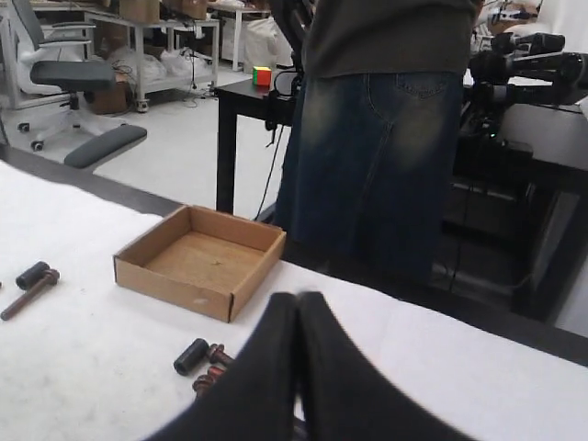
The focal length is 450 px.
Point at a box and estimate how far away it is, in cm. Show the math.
Position in the image: (200, 261)
Edge pixels: (140, 237), (264, 280)
Size in the image = √((264 − 140)² + (280 − 237)²) = 131 px
Actual size ≈ 16.1 cm
Distance = focal length × actual size ÷ size in the image = 450 × 16.1 ÷ 131 = 55.3 cm
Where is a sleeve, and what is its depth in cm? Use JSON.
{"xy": [191, 355], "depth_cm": 42.4}
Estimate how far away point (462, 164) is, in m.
1.233
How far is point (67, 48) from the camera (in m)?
3.322
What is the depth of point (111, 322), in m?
0.470
